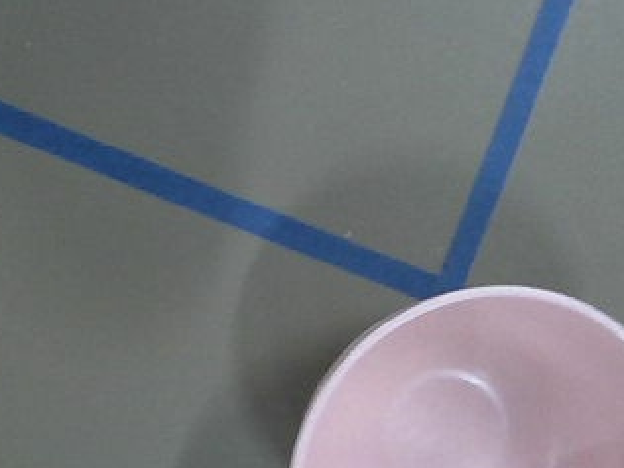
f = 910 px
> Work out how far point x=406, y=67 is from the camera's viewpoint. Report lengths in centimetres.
30.5 centimetres.
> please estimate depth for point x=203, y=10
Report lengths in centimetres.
29.5 centimetres, roughly.
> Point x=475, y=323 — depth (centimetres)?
The camera is 29.5 centimetres from point x=475, y=323.
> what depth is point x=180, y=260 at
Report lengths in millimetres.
It's about 298 millimetres away.
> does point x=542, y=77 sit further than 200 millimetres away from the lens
yes
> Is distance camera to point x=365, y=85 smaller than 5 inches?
no
